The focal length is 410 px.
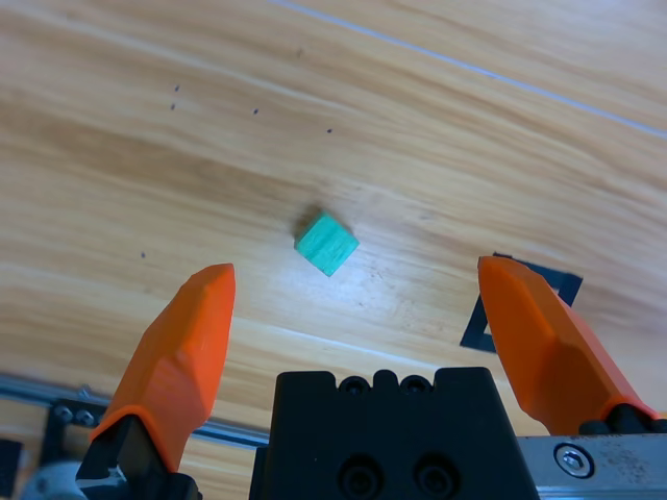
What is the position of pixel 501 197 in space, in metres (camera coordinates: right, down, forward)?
(0.163, -0.054, 0.394)

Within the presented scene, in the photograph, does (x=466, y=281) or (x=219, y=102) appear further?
(x=466, y=281)

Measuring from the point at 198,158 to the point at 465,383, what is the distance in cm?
34.0

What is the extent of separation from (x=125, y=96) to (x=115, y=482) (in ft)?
1.178

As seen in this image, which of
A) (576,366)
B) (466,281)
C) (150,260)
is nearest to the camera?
(576,366)

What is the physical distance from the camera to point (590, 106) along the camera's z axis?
38.1 centimetres

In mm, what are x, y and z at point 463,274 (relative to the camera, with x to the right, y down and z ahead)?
(130, 21, 408)

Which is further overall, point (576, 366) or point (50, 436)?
point (50, 436)

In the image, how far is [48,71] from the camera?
34.2 cm

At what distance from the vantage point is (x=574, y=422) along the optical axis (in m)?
0.093

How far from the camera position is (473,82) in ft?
1.212

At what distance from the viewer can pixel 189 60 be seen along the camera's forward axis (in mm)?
349

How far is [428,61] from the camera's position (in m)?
0.363

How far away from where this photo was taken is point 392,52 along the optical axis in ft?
1.178

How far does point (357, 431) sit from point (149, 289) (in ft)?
1.196

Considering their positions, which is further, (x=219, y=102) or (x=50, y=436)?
(x=50, y=436)

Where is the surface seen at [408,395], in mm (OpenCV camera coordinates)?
(14, 27, 77)

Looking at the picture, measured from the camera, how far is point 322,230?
0.347 metres

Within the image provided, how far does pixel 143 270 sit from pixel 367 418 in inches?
14.26

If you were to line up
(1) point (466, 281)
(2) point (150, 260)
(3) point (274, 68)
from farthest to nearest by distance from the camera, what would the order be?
1. (1) point (466, 281)
2. (2) point (150, 260)
3. (3) point (274, 68)

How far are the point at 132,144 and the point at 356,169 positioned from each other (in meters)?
0.200

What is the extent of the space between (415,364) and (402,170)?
198mm

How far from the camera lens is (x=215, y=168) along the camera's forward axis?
369 millimetres
